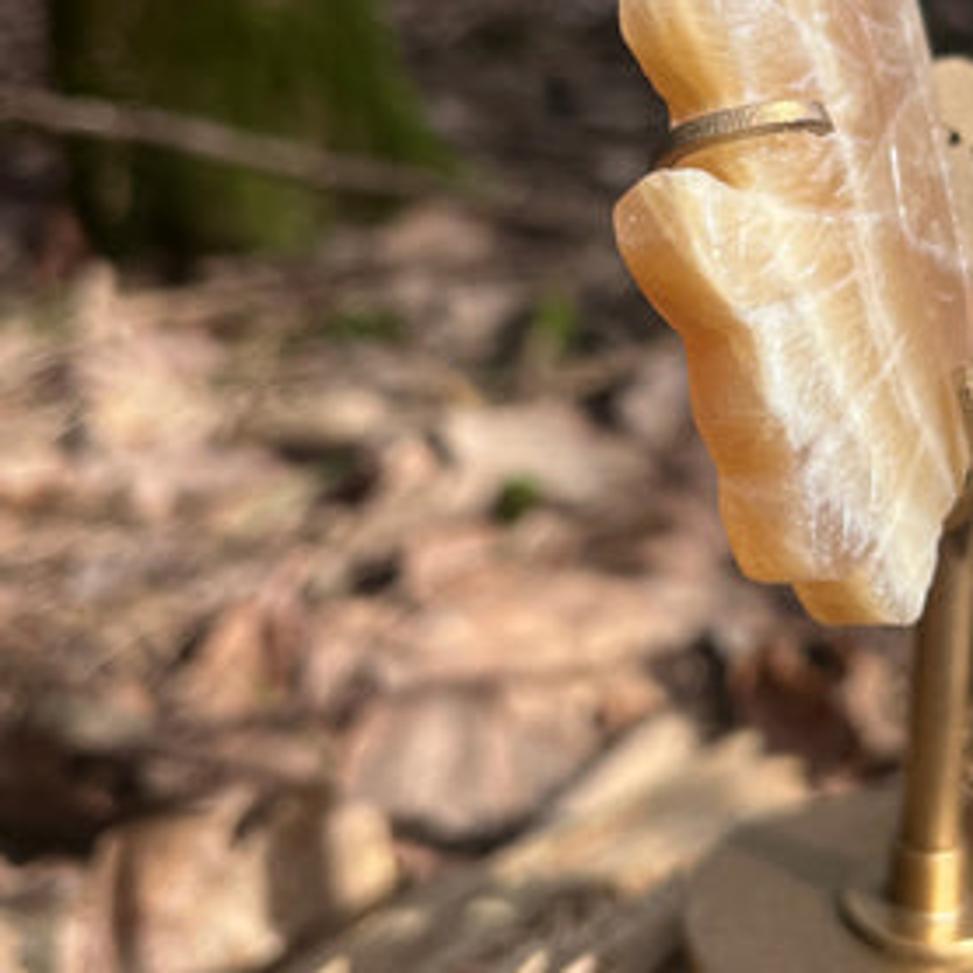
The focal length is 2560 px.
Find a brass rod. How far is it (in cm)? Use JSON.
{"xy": [939, 740], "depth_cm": 27.5}
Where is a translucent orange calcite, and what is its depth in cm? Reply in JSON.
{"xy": [764, 26], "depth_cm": 22.3}
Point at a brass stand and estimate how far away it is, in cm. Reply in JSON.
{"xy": [932, 918], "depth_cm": 28.0}
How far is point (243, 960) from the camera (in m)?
0.31
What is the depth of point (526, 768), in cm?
34.7
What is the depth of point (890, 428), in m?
0.23
